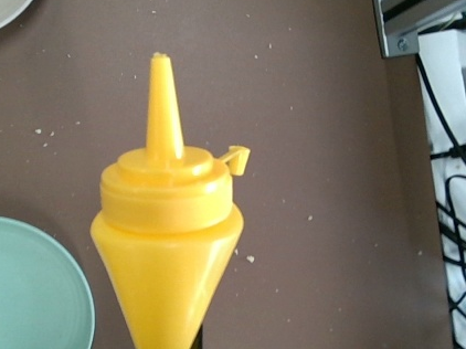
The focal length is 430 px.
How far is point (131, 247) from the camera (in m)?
0.112
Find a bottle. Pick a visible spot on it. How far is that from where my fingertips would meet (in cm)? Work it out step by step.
Where the fingertips would meet: at (175, 348), depth ≈ 16.4 cm
Bottle: at (168, 224), depth ≈ 11.4 cm
Ahead = object depth − fingertip depth = 11.4 − 16.4 = -5.0 cm
Right of the fingertips ≈ 0.1 cm
Down from the fingertips ≈ -5.1 cm
Total distance = √(ahead² + right² + down²) = √((-5.0)² + 0.1² + (-5.1)²) = 7.1 cm
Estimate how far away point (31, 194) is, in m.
0.415
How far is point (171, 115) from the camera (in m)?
0.119
